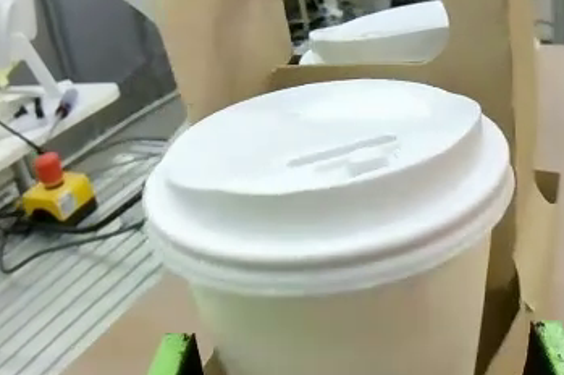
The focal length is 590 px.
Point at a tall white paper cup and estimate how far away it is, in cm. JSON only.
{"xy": [324, 214], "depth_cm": 10.8}
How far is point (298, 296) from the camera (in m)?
0.11
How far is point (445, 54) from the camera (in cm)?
16.3
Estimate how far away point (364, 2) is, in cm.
223.1
